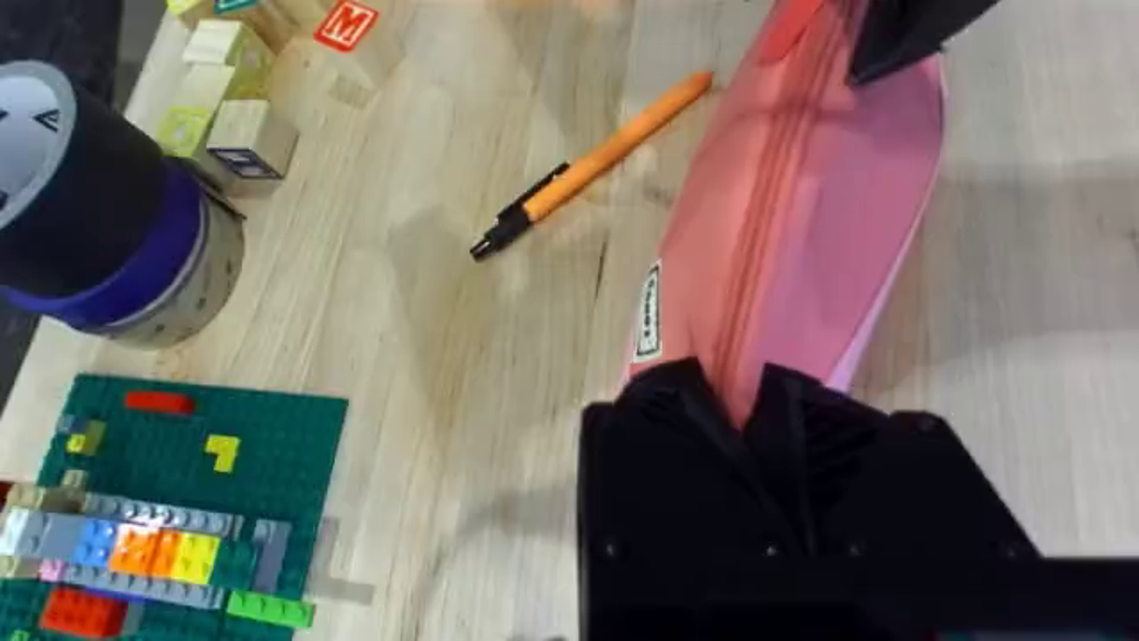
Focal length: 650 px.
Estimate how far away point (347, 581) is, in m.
0.28
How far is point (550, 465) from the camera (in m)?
0.27
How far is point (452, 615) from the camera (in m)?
0.26
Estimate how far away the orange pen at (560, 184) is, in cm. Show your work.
Actual size ≈ 14.3 cm
Opposite edges: (472, 252), (710, 71)
Apparent size = √((710 - 472)² + (252 - 71)²) = 299 px
Distance from the camera = focal length · actual size / apparent size = 650 · 14.3 / 299 = 31.1 cm
